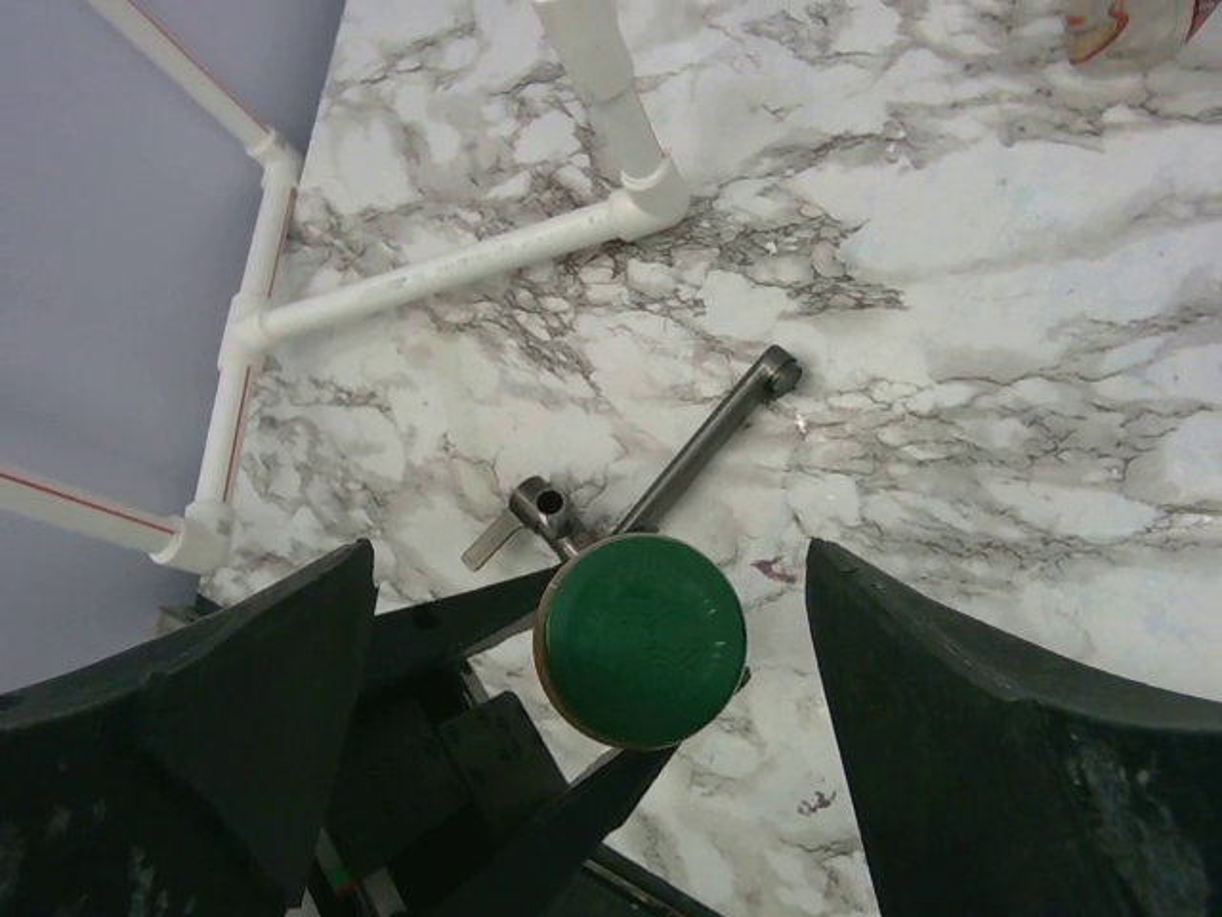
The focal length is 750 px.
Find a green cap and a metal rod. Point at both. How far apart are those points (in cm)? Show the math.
Green cap: at (642, 629), depth ≈ 17.7 cm
Metal rod: at (774, 373), depth ≈ 43.3 cm
Gap across the image ≈ 12.5 cm
Depth gap = 43.3 − 17.7 = 25.6 cm
Distance = √(gap across the image² + depth gap²) = √(12.5² + 25.6²) = 28.5 cm
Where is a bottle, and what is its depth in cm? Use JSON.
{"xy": [1127, 33], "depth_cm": 36.2}
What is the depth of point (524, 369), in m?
0.548
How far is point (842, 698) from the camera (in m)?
0.124
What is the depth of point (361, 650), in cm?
14.1
